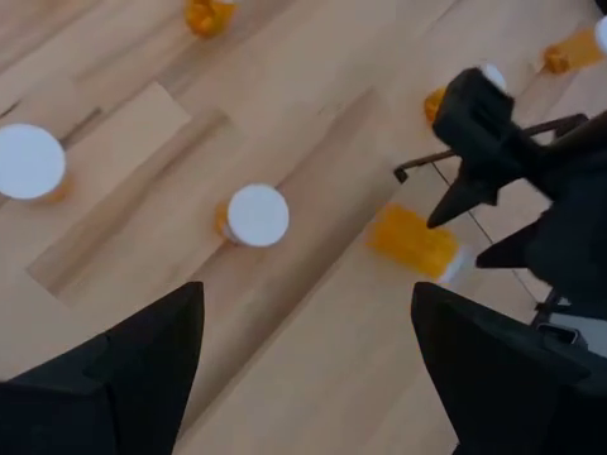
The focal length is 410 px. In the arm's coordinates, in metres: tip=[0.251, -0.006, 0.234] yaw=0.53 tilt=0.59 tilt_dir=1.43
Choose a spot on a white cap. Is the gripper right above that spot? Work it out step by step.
White cap: at (23, 159)
Spot straight below the gripper: (174, 283)
Offset right in the image ≈ -0.101 m
Offset up in the image ≈ 0.077 m
Image right, in the arm's axes = (cos(yaw), sin(yaw)) = (cos(0.53), sin(0.53)) = (0.863, 0.506)
Image up, in the arm's axes = (-sin(yaw), cos(yaw)) = (-0.506, 0.863)
Move = offset right × image right + offset up × image up = -0.101 × (0.863, 0.506) + 0.077 × (-0.506, 0.863) = (-0.126, 0.015) m
New position = tip + move = (0.251, -0.006) + (-0.126, 0.015) = (0.125, 0.009) m
Length of the move = √((-0.126)² + 0.015²) = 0.127 m
Lined up (within 0.02 m)? 0.127 ≥ 0.02, so no
